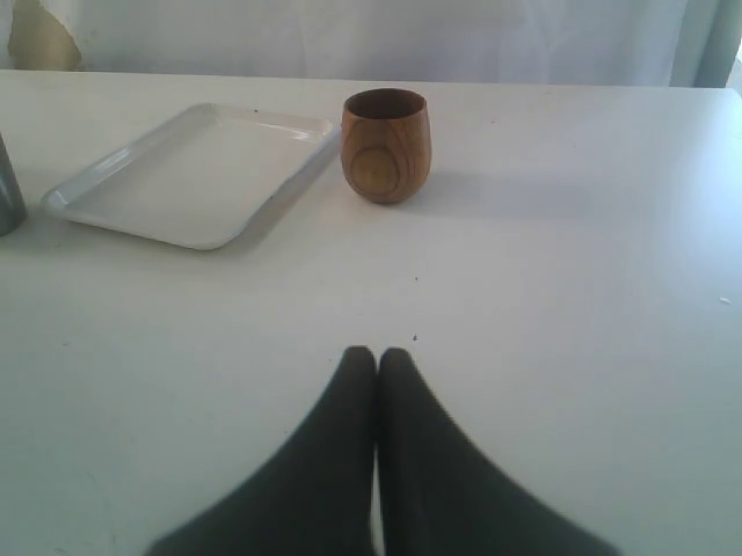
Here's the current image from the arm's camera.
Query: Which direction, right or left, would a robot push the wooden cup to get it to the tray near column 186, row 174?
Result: left
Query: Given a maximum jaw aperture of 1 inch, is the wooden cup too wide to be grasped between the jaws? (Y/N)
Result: Y
